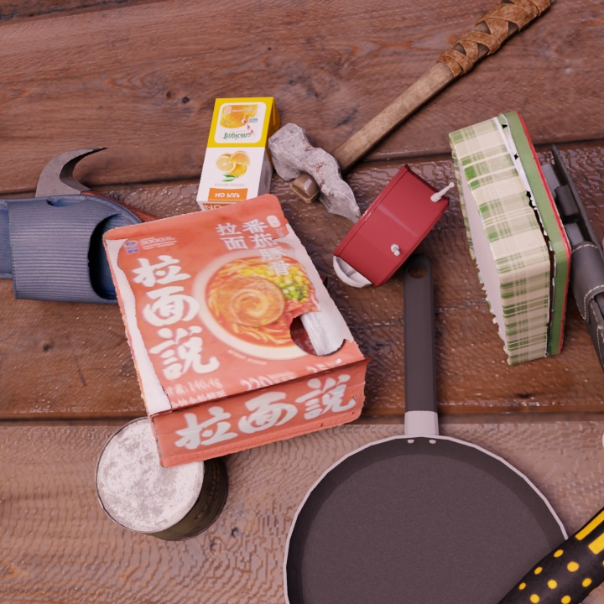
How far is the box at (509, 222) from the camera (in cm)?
55.8
